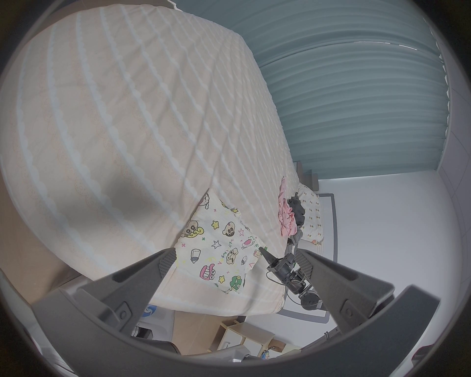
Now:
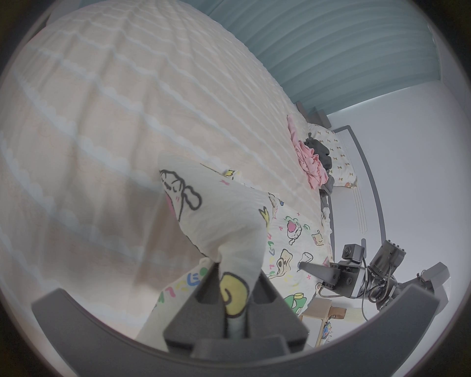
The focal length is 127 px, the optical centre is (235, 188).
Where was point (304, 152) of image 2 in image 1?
[284, 208]
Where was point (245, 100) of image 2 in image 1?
[258, 167]
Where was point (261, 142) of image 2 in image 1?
[257, 198]
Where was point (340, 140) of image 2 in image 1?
[321, 204]
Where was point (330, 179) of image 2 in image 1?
[299, 233]
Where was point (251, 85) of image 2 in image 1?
[266, 153]
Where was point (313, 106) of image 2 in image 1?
[310, 168]
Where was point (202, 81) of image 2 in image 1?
[240, 154]
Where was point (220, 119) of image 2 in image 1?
[241, 182]
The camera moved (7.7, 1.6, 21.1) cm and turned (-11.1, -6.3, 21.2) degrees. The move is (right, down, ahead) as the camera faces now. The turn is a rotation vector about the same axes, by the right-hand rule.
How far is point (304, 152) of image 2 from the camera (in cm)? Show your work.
Match in image 1: (284, 208)
Lens distortion: too large to triangulate
Estimated depth: about 58.5 cm
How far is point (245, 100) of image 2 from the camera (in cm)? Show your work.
Match in image 1: (258, 167)
Lens distortion: too large to triangulate
Estimated depth: about 33.9 cm
